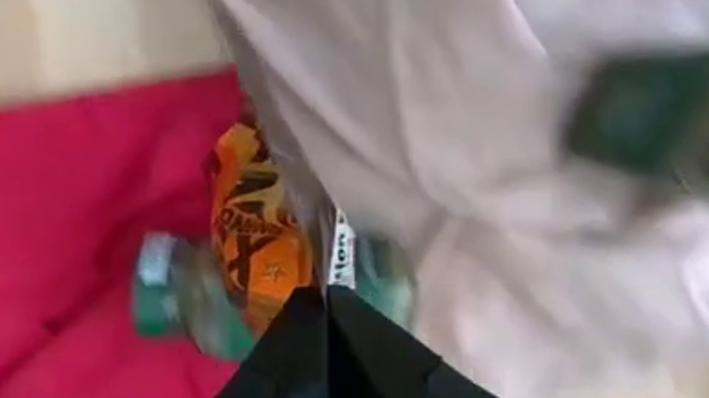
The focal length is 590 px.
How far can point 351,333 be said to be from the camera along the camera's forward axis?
86mm

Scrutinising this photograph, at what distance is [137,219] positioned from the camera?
0.238 meters

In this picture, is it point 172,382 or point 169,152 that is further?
point 172,382

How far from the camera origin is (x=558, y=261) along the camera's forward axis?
25.3cm

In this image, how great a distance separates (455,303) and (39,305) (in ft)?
0.590

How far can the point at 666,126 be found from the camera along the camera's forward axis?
0.180m

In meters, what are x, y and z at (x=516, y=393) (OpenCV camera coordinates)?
(0.071, 0.087, 0.277)

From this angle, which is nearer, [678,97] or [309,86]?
[678,97]

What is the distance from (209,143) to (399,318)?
9.9 cm

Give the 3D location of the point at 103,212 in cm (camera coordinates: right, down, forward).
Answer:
(-10.4, 0.6, 23.7)

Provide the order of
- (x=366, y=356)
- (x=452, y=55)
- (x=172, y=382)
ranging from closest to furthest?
(x=366, y=356), (x=452, y=55), (x=172, y=382)

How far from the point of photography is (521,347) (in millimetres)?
274

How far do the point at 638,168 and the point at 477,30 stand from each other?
0.065 metres

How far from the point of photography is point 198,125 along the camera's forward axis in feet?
0.755

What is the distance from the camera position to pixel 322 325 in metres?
0.089

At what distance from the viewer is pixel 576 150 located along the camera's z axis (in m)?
0.234

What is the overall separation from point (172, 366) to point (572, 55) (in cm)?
21.5

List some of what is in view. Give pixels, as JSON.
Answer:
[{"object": "thin orange-brown packet", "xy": [258, 230]}]
